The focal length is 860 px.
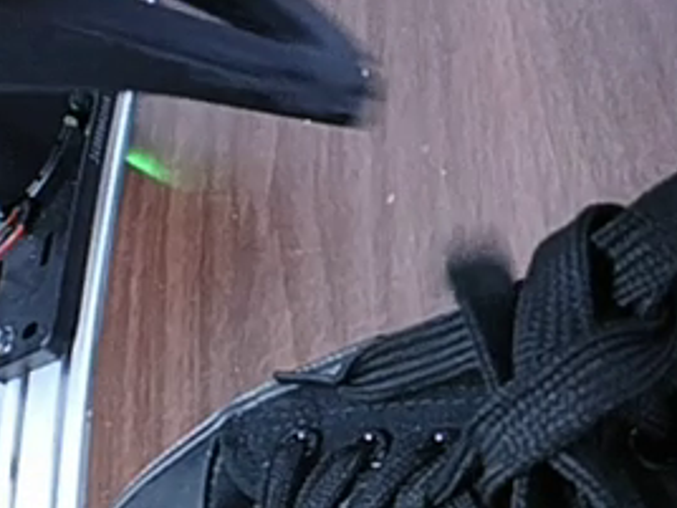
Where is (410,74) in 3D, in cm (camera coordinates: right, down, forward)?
(2.1, -5.3, 24.8)

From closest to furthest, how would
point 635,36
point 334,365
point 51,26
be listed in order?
1. point 51,26
2. point 334,365
3. point 635,36

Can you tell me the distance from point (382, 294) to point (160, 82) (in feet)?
0.359

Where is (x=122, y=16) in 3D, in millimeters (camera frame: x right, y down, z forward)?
(-32, -34, 120)

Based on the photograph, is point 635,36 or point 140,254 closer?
point 635,36

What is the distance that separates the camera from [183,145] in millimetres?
316

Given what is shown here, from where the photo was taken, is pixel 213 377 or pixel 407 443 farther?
pixel 213 377

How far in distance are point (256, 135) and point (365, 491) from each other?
6.58 inches

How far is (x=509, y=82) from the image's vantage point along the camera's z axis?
0.727ft

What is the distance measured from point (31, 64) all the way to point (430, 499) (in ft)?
0.287

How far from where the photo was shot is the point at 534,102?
212 mm

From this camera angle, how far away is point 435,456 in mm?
140

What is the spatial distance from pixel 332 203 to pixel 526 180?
6.4 cm

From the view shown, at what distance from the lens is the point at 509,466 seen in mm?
92

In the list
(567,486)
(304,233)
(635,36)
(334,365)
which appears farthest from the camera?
(304,233)

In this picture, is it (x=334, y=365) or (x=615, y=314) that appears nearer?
(x=615, y=314)

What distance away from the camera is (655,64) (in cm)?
19.2

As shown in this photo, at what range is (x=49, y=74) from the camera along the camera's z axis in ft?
0.393

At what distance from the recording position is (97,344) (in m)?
0.303

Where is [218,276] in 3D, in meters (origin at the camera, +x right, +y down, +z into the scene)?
(-0.038, 0.007, 0.270)

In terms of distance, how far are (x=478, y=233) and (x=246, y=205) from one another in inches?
3.69

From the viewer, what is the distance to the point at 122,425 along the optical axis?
0.273 meters

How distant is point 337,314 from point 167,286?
0.267 ft
